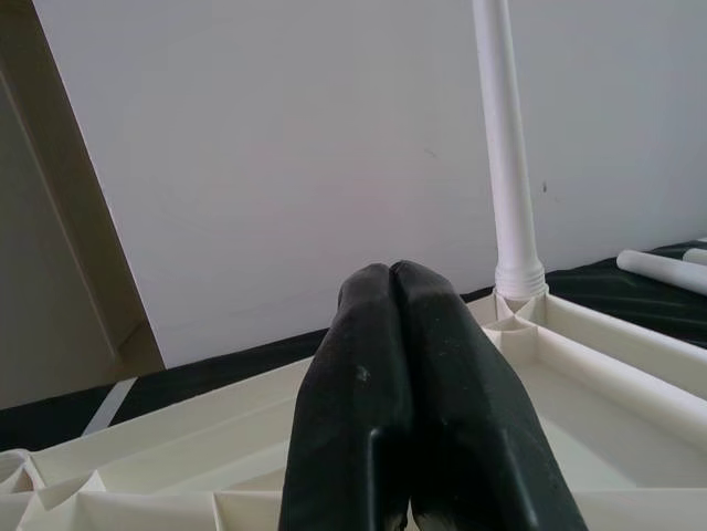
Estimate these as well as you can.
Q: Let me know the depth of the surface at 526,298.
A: 42.3 cm.
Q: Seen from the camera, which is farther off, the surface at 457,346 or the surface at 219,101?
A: The surface at 219,101.
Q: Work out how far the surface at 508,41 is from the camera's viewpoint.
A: 37.8 cm.
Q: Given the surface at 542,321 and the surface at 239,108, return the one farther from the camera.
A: The surface at 239,108.
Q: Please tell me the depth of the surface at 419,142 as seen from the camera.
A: 53.0 cm.
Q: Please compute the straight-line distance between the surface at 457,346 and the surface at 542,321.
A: 38.8 cm.
